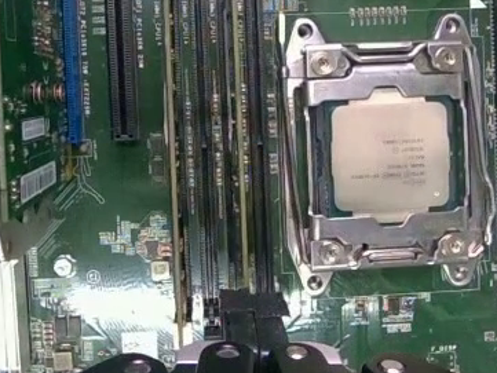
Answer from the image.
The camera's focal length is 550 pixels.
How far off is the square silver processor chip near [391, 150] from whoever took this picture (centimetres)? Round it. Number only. 20
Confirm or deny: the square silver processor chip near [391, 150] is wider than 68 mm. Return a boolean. False
